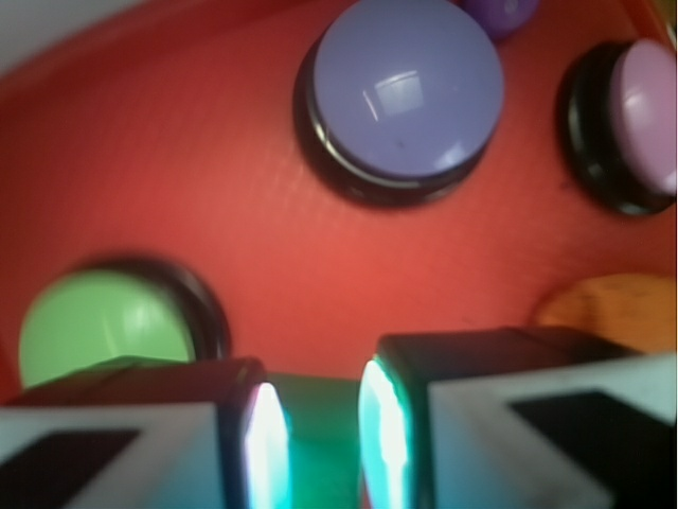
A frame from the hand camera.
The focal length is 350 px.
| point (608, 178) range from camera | 15.0 centimetres |
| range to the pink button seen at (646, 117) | 13.1 centimetres |
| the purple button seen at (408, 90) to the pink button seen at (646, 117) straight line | 10.6 centimetres |
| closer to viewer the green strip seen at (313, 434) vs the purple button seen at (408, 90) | The purple button |
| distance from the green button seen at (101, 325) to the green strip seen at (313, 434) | 10.3 centimetres |
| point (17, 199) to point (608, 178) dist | 27.6 centimetres |
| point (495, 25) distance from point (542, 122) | 5.0 centimetres |
